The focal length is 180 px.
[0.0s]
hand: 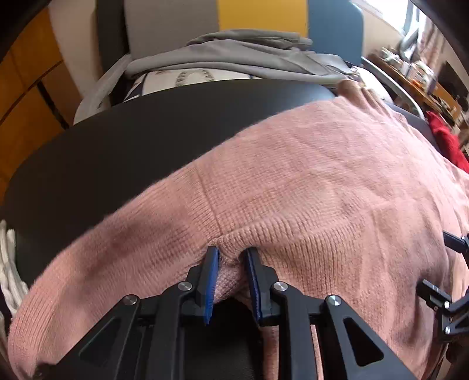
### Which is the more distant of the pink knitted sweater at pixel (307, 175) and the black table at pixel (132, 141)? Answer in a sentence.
It's the black table.

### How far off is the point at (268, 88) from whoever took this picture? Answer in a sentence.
I'd estimate 25.9 centimeters.

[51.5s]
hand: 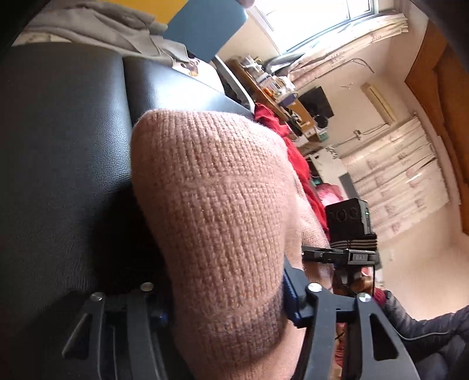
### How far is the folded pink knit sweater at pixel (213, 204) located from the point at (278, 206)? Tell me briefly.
About 3.7 centimeters apart.

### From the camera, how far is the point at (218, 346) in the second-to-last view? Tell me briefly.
About 10.7 centimeters from the camera.

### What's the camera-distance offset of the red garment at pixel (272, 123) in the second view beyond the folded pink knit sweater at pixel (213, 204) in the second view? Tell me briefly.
Something like 45.4 centimeters.

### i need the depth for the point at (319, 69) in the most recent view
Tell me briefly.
Depth: 127.6 centimeters.

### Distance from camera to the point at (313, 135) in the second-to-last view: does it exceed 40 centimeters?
No.

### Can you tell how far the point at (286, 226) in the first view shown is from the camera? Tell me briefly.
Looks like 11.8 centimeters.

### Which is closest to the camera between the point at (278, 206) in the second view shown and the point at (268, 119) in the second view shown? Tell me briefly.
Closer: the point at (278, 206) in the second view shown

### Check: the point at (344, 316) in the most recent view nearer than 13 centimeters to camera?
Yes.

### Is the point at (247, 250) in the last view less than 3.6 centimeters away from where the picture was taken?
No.

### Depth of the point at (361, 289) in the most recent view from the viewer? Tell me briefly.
Somewhere near 17.6 centimeters.

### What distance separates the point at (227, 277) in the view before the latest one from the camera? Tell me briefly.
About 11.5 centimeters.

